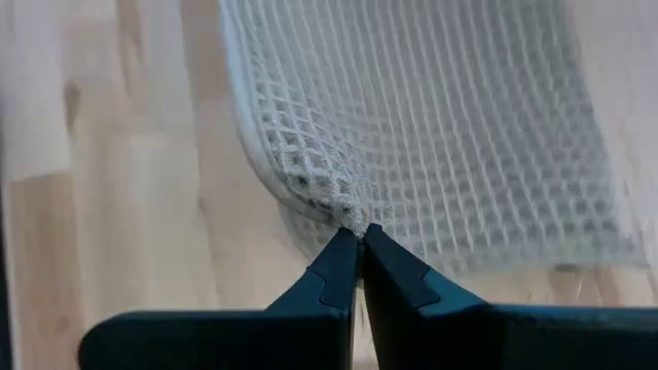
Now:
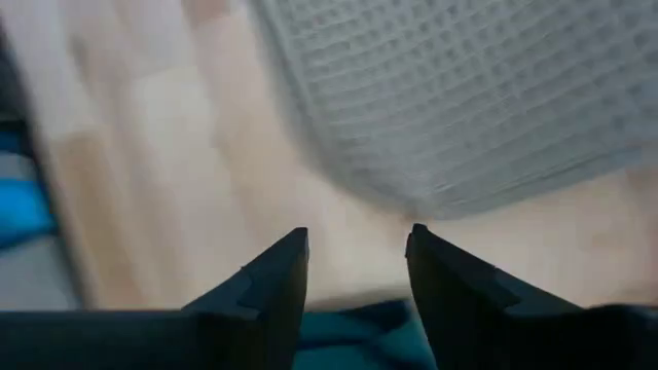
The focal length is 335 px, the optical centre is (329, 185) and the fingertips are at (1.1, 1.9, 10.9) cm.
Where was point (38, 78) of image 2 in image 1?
[16, 122]
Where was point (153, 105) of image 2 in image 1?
[141, 162]
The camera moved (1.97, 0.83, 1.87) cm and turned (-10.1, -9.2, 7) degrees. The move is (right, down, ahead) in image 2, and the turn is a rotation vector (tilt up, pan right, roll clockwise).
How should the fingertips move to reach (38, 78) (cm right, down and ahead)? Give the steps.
Match in image 1: (16, 122)
Lens distortion: small
Corrected for the turn = (16, 122) rotated by (10.1, 9.2, -7) degrees = (87, 103)
Parallax in x = 87 - 38 = 49 px
Pixels from centre = 87 - 329 = -242 px
Depth = (focal length * move right - pixels from centre * move ahead) / parallax = (335 * 1.97 - (-242) * 1.87) / 49 = (659.95 - (-452.54)) / 49 = 1112.49 / 49 = 22.7 cm
Right of the camera ≈ -20.0 cm
Down from the camera ≈ -7.4 cm
Offset = (right, down, depth) - fingertips = (-20.0, -7.4, 22.7) - (1.1, 1.9, 10.9) = (-21.1, -9.3, 11.8) cm
Between the fingers? no
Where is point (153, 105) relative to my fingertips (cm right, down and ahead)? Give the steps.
Match in image 1: (141, 162)
Lens distortion: small
Corrected for the turn = (141, 162) rotated by (10.1, 9.2, -7) degrees = (199, 124)
Parallax in x = 199 - 153 = 46 px
Pixels from centre = 199 - 329 = -130 px
Depth = (focal length * move right - pixels from centre * move ahead) / parallax = (335 * 1.97 - (-130) * 1.87) / 46 = (659.95 - (-243.1)) / 46 = 903.05 / 46 = 19.6 cm
Right of the camera ≈ -10.4 cm
Down from the camera ≈ -4.8 cm
Offset = (right, down, depth) - fingertips = (-10.4, -4.8, 19.6) - (1.1, 1.9, 10.9) = (-11.5, -6.7, 8.7) cm
Between the fingers? no
